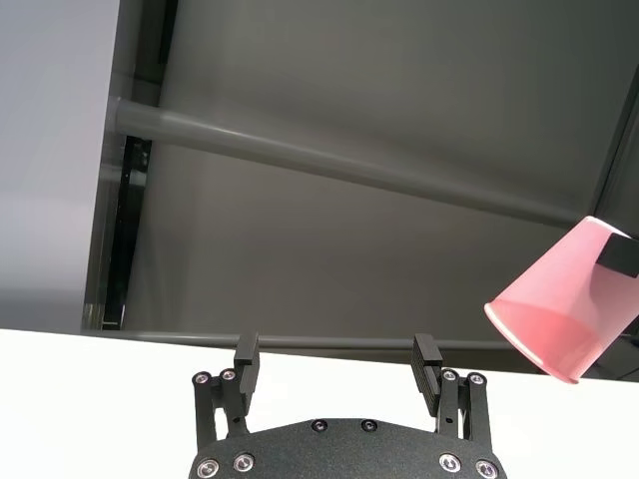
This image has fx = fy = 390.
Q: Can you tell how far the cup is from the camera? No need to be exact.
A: 21 cm
